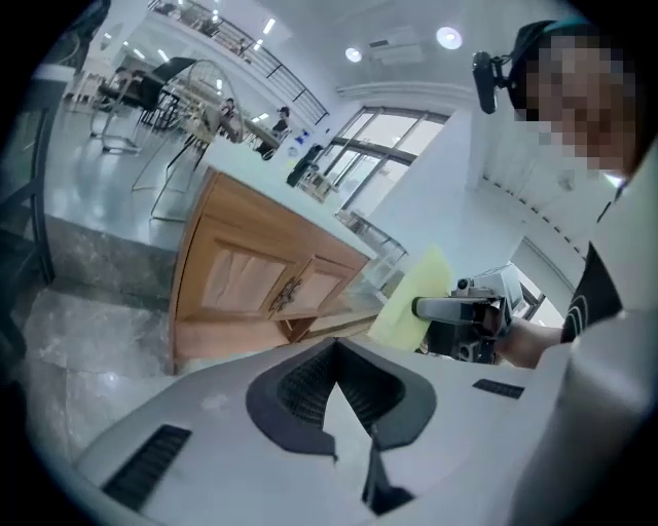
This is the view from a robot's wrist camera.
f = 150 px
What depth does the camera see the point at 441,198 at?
226.3 centimetres
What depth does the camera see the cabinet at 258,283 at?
36.4 centimetres
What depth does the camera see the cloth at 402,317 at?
15.9 centimetres
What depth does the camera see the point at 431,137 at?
279.2 centimetres
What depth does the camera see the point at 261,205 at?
24.4 centimetres
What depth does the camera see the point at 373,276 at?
247.6 centimetres
